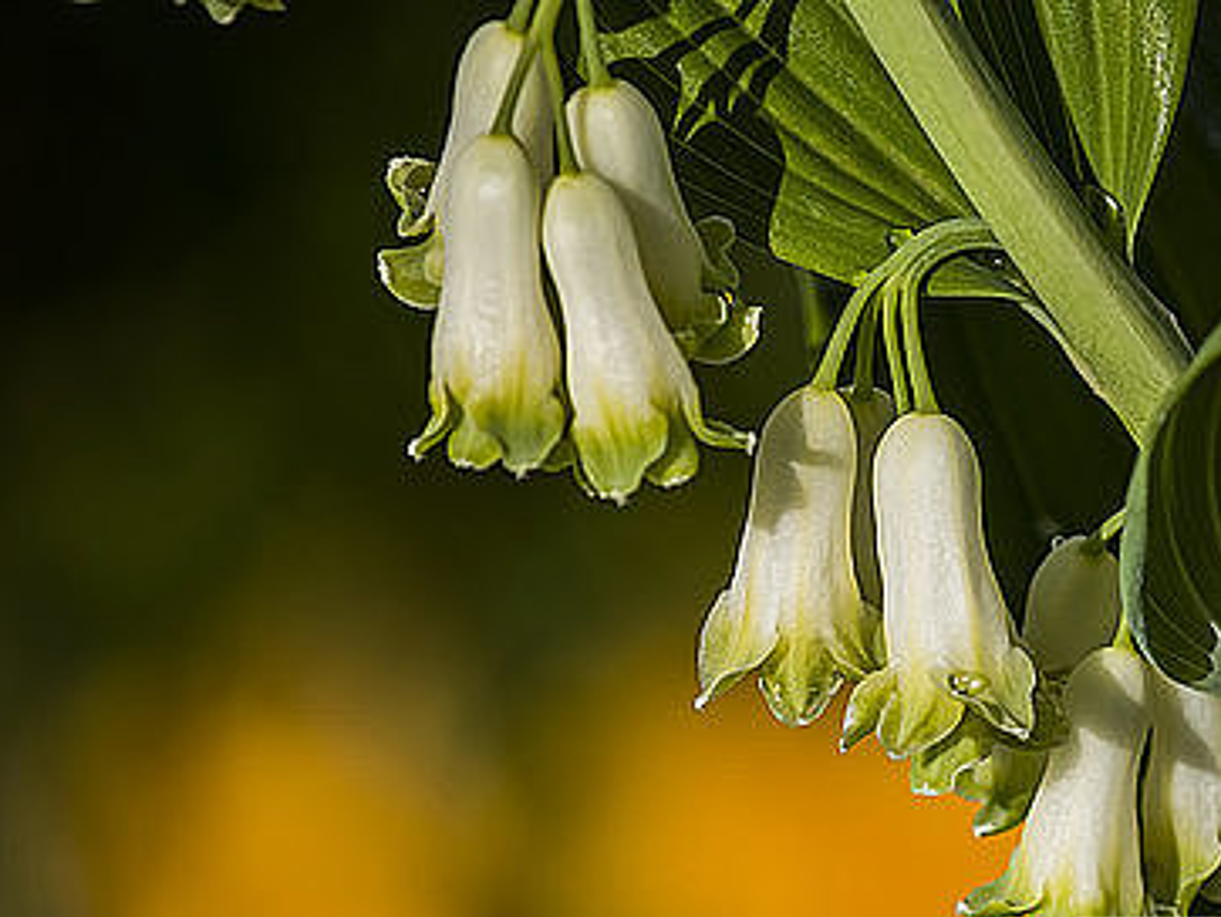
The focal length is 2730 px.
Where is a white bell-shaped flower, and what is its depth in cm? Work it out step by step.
Position in the image: (935, 598)
Endpoints: (925, 412), (942, 736)
Span in the image = √((942 - 925)² + (736 - 412)²) = 324 px
Real span ≈ 1.9 cm
Distance from the camera = focal length · real span / span in the image = 2730 · 1.9 / 324 = 16.0 cm
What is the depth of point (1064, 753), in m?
0.17
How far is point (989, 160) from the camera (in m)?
0.15
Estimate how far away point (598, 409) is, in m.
0.15
